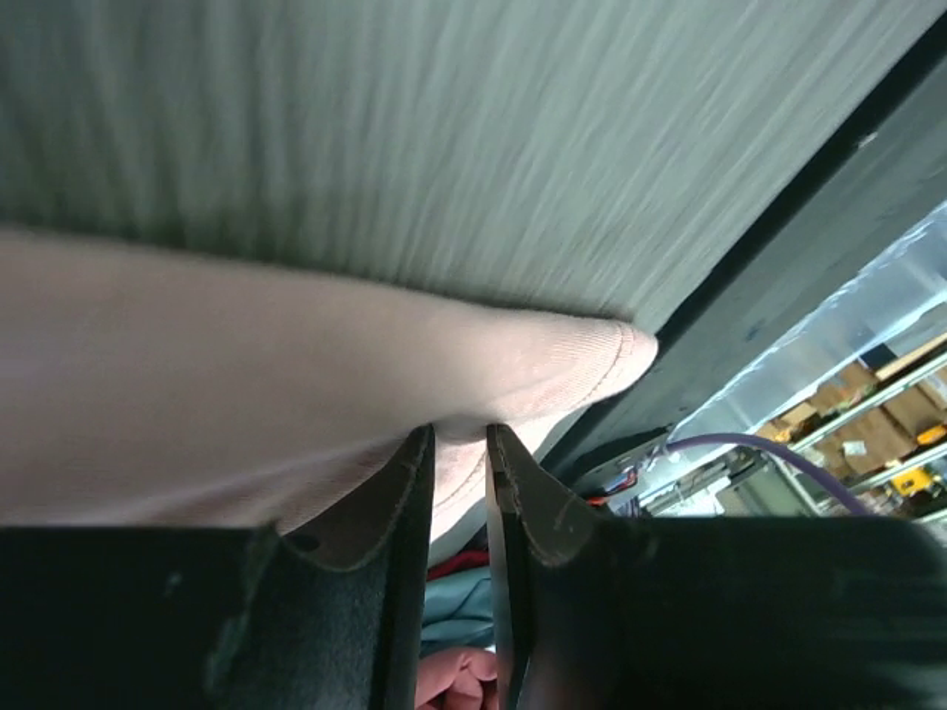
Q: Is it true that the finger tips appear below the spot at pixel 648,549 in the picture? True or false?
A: False
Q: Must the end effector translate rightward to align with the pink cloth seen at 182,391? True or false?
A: False
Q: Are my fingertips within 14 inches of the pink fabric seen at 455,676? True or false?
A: True
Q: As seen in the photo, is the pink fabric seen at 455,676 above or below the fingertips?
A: Below
